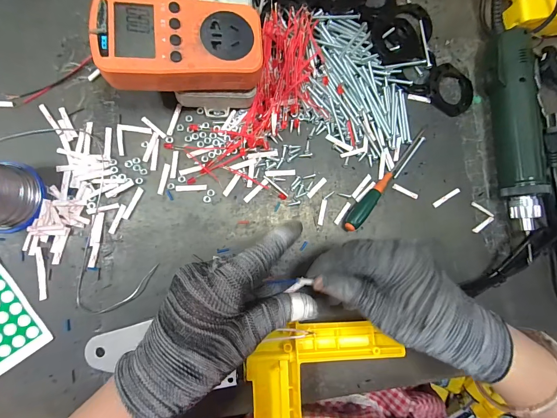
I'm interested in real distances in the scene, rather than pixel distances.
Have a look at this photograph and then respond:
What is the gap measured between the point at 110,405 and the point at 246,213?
18.0 cm

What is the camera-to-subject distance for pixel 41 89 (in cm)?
28.5

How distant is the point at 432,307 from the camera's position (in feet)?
0.663

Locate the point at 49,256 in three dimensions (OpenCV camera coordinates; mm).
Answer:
(-211, 44, 272)

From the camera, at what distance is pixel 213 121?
29.7cm

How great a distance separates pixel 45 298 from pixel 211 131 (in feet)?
0.716

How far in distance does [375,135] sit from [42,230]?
0.341m

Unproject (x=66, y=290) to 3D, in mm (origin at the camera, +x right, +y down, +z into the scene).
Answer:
(-197, 75, 273)

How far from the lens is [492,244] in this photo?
13.13 inches

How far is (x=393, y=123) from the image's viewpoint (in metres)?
0.322

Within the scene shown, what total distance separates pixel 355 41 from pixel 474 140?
178mm

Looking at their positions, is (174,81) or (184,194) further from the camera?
(184,194)

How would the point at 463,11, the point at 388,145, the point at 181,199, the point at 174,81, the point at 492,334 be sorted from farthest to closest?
the point at 463,11
the point at 388,145
the point at 181,199
the point at 174,81
the point at 492,334

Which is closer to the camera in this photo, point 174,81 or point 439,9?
point 174,81

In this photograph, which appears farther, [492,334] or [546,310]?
[546,310]

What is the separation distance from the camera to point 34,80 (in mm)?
285

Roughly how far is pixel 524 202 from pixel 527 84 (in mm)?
126

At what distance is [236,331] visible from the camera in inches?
7.57

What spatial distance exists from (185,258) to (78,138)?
15.5 centimetres

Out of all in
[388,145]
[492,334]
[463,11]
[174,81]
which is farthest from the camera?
[463,11]

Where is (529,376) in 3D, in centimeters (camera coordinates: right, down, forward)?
(17.4, 11.6, 20.3)

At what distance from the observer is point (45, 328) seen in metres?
0.269

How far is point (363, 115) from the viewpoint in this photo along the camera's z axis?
0.316 m
